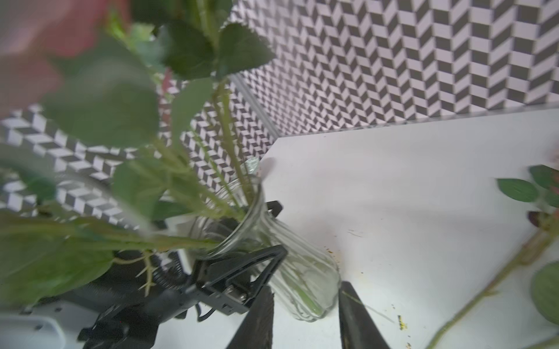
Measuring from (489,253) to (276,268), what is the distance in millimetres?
264

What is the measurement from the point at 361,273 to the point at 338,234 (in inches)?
2.93

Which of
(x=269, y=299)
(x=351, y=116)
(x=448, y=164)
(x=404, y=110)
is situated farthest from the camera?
(x=351, y=116)

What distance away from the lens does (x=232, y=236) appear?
18.9 centimetres

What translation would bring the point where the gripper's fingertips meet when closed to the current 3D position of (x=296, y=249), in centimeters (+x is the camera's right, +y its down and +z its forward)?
(0.9, 3.1, 14.9)

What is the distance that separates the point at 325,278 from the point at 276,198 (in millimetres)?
275

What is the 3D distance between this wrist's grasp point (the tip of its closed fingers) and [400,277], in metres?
0.246

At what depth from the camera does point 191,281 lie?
0.199 metres

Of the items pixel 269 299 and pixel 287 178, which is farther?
pixel 287 178

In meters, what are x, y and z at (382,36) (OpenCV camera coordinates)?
(0.189, -0.259, 0.381)

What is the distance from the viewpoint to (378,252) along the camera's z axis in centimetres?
30.6

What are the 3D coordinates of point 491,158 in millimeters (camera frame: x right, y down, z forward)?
(333, -31, 314)

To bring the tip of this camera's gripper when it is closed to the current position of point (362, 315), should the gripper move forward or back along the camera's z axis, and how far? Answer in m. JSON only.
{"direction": "back", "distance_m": 0.026}

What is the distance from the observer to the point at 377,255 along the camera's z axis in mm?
303

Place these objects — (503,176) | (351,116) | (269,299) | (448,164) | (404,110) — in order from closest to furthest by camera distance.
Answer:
1. (269,299)
2. (503,176)
3. (448,164)
4. (404,110)
5. (351,116)

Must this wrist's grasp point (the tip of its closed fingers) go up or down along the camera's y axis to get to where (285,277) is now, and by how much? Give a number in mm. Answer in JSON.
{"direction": "down", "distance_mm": 62}

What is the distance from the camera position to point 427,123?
0.423 metres

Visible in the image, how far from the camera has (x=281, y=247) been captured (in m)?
0.220

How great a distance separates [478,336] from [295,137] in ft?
1.948

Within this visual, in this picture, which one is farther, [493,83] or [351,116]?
[351,116]

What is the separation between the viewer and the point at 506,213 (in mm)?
259

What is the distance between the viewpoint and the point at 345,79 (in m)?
0.481

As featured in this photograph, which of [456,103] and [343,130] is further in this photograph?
[343,130]

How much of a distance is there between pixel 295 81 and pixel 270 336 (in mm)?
575

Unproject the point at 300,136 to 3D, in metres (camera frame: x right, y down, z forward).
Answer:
(0.053, -0.138, 0.683)

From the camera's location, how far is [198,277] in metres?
0.199

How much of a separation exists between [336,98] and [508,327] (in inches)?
19.26
